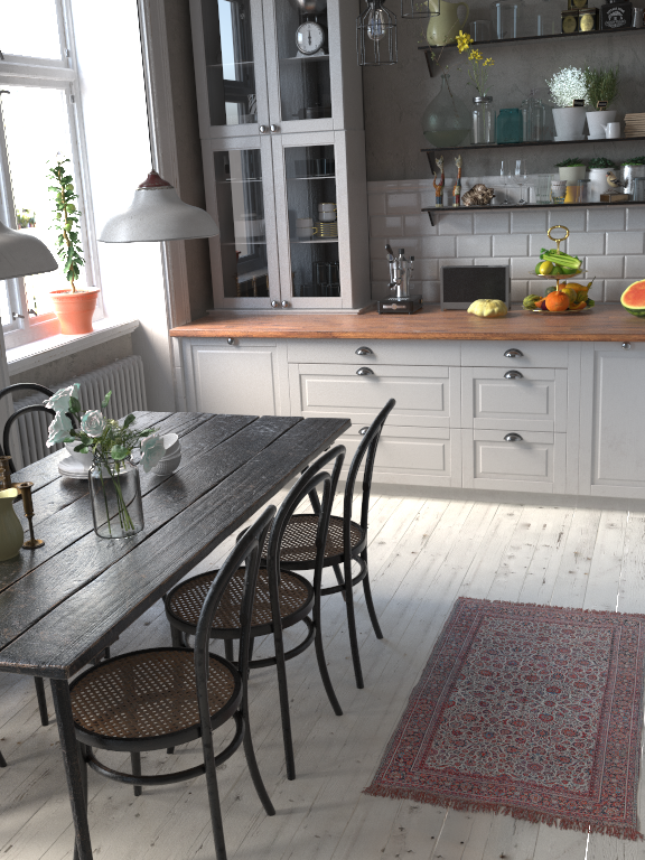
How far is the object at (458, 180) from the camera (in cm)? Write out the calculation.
Edges: (457, 154), (456, 207)
True span ≈ 27.2 cm
Span in pixels = √((457 - 456)² + (207 - 154)²) = 53 px
Focal length ≈ 990 px
Distance from the camera = focal length × true span / span in pixels = 990 × 27.2 / 53 = 508.1 cm
